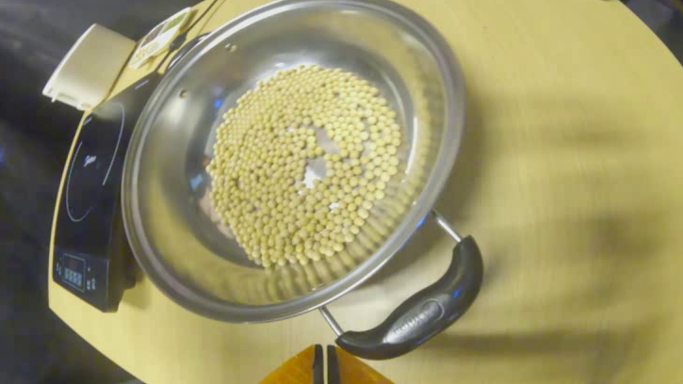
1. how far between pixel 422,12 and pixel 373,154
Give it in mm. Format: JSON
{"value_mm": 199}
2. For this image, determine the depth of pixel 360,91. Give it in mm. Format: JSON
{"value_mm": 238}
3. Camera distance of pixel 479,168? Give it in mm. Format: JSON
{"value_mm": 191}
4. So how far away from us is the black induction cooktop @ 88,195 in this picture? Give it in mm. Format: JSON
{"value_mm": 305}
